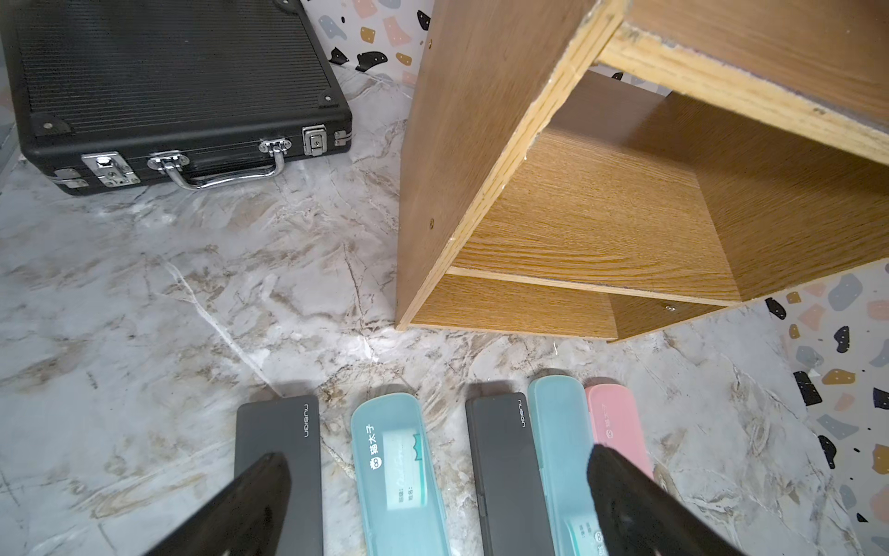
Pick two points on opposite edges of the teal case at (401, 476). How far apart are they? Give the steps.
True size ≈ 7.3 cm
Edges: (357, 484), (433, 472)
Size in the image = sqrt((433 - 357)^2 + (484 - 472)^2) = 77 px
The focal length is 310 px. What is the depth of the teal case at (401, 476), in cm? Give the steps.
Distance from the camera = focal length * true size / size in the image = 310 * 7.3 / 77 = 29.4 cm
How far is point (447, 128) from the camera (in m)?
0.219
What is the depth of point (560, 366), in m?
0.416
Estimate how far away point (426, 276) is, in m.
0.237
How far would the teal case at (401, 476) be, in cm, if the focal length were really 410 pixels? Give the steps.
Distance from the camera = focal length * true size / size in the image = 410 * 7.3 / 77 = 38.9 cm
